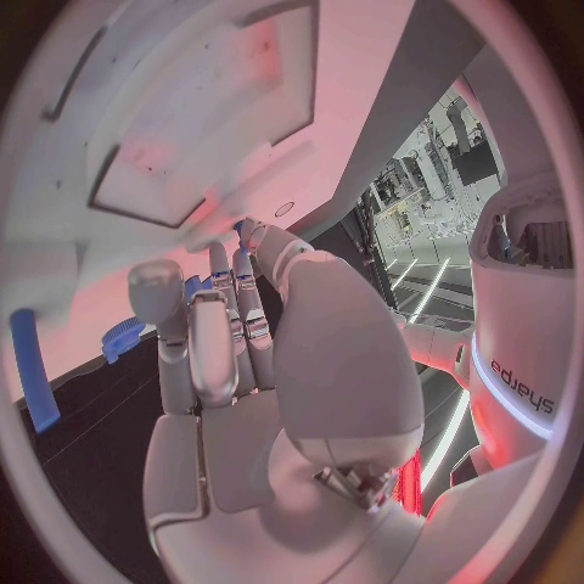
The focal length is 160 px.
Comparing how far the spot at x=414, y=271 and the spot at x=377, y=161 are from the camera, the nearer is the spot at x=377, y=161.
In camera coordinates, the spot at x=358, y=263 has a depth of 67.7 centimetres.
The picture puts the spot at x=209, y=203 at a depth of 8.3 centimetres.
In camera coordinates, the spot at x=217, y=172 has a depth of 4.9 centimetres.
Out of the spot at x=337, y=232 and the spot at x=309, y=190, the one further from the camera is the spot at x=337, y=232.
